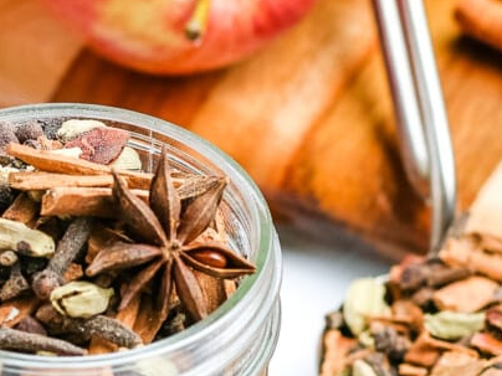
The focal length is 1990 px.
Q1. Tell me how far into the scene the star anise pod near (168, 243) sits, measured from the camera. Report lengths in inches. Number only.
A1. 12.0

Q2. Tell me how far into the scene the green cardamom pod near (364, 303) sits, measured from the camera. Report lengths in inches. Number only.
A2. 15.4

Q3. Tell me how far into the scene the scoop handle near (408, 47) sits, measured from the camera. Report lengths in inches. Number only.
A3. 17.2

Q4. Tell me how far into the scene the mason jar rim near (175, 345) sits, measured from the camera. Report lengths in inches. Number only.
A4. 11.7

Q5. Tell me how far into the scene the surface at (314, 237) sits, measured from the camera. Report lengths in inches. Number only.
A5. 17.2

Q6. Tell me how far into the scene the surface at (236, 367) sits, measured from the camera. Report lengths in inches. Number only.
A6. 12.2

